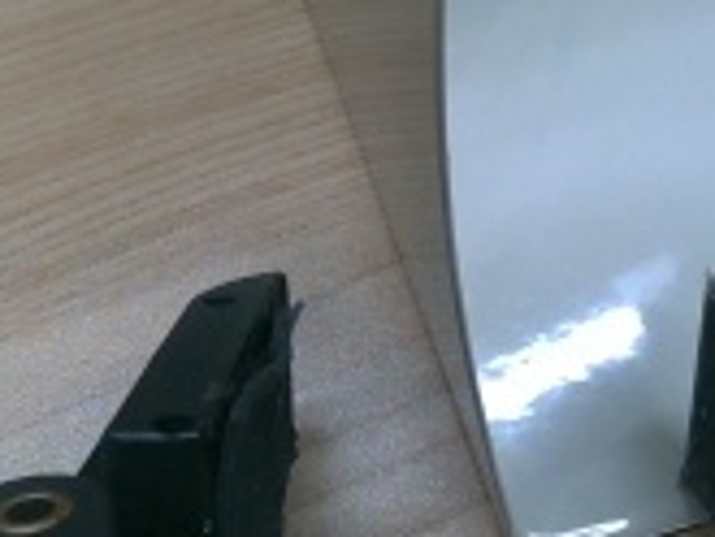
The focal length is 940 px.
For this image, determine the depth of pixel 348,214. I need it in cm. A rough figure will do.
13 cm

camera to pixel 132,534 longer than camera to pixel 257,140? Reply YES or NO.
NO

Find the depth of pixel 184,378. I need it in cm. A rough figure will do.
8 cm

